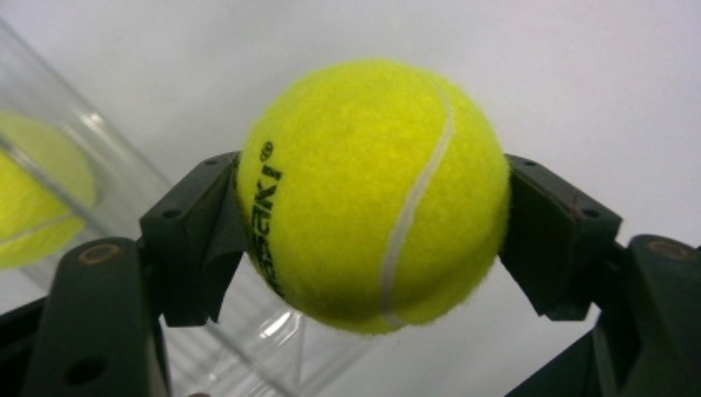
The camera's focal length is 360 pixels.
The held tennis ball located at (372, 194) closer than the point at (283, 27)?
Yes
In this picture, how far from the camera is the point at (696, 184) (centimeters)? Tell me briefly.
Estimated at 21.3 centimeters.
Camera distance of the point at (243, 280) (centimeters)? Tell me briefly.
About 20.7 centimeters.
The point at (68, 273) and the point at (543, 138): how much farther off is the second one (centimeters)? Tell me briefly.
Just about 14.1 centimeters.
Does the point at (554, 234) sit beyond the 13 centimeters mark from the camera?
No
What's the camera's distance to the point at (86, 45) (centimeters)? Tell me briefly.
About 17.9 centimeters.
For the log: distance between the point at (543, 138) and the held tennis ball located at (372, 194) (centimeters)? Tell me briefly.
approx 17.9 centimeters
